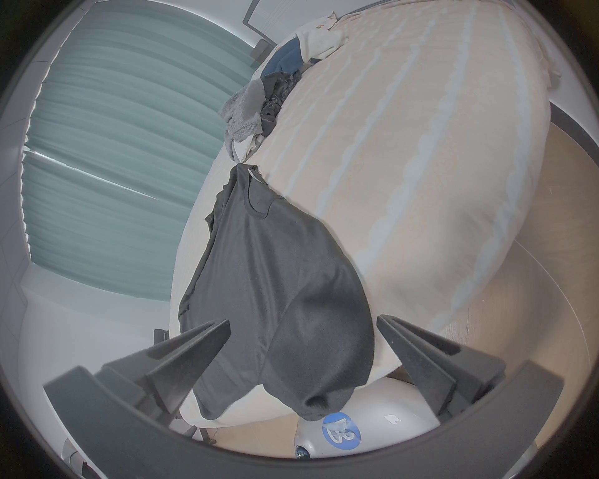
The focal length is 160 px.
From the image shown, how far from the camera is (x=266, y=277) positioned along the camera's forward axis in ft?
0.649

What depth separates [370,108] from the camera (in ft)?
0.491

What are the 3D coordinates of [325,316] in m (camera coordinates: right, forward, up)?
(0.021, 0.117, -0.059)

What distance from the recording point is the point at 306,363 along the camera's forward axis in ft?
0.377

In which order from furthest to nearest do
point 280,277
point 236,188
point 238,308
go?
1. point 236,188
2. point 238,308
3. point 280,277

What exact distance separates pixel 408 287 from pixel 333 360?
7.6 centimetres

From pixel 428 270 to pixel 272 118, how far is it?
0.449m

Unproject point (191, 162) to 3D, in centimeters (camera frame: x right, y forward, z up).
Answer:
(-101.1, 124.9, 72.5)

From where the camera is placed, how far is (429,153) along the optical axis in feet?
0.319

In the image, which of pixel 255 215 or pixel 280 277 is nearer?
pixel 280 277

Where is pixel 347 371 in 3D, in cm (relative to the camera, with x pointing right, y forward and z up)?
(3.4, 9.4, -9.5)

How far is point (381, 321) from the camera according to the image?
0.273ft

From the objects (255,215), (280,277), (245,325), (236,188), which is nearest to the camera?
(280,277)

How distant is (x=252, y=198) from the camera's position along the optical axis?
0.293m

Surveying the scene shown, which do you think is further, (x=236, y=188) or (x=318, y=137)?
(x=236, y=188)

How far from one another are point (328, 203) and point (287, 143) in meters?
0.182

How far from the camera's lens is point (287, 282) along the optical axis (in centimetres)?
17.0

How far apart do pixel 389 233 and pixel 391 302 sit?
0.050m

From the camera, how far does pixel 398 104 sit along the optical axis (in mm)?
123

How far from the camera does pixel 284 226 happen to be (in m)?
0.195

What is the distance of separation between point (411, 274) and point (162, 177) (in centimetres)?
184.9

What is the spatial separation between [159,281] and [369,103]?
2.656m

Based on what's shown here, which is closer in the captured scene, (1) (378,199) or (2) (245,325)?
(1) (378,199)
